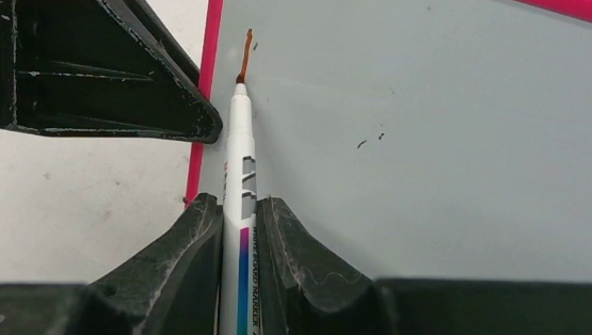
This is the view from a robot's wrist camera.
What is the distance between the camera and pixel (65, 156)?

Approximately 42 cm.

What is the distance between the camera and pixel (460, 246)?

Approximately 16 cm.

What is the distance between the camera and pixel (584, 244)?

Approximately 14 cm.

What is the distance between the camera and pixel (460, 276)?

Approximately 17 cm.

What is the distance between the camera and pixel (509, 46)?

Approximately 13 cm.

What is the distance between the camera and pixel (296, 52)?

Approximately 16 cm.

